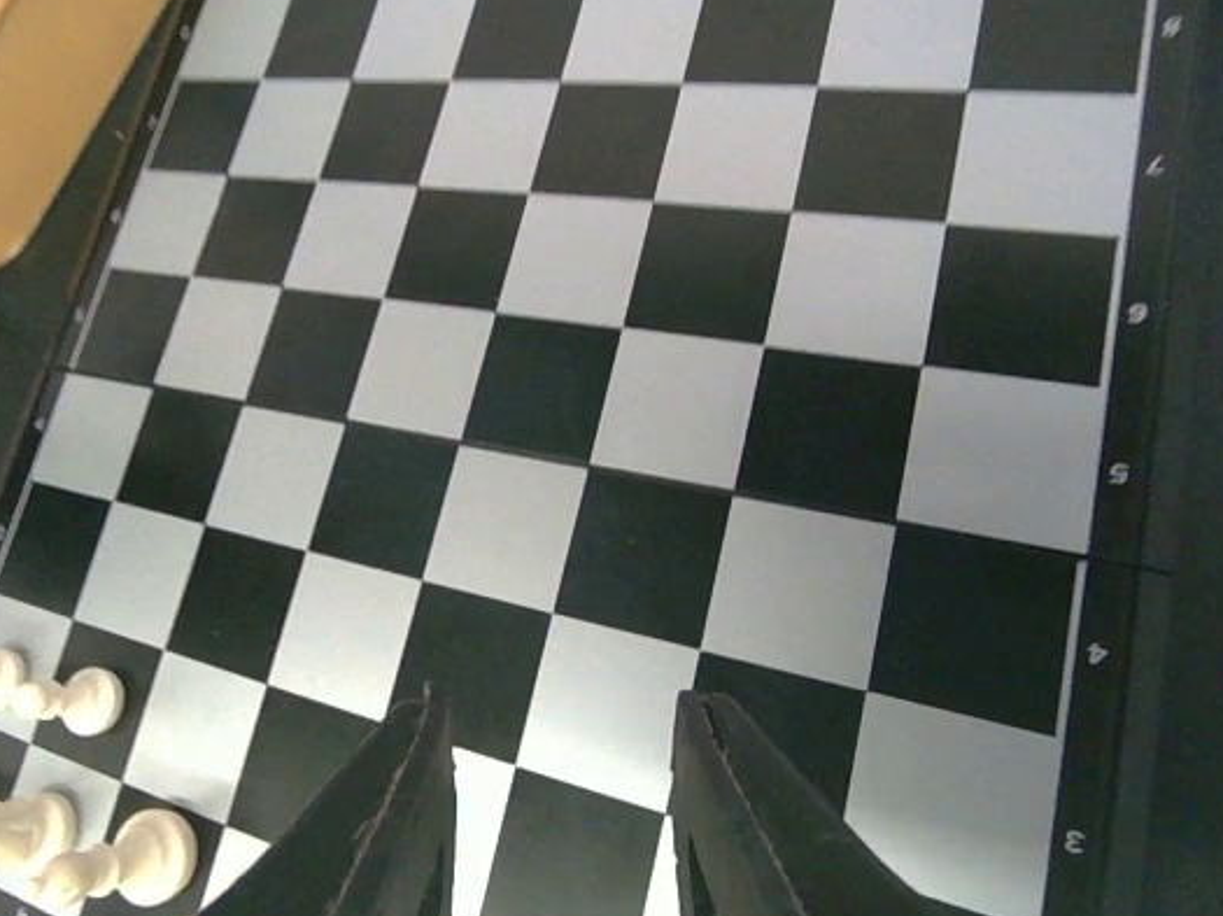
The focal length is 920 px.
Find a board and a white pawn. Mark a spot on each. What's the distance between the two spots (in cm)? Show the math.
Board: pixel (583, 336), depth ~ 20.7 cm
White pawn: pixel (87, 702), depth ~ 21.4 cm
Gap in the image plane ~ 14.5 cm
Depth gap = 21.4 - 20.7 = 0.7 cm
Distance = sqrt(gap in the image plane**2 + depth gap**2) = sqrt(14.5**2 + 0.7**2) = 14.5 cm
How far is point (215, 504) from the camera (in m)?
0.227
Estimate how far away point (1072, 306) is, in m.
0.175
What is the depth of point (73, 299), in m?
0.265
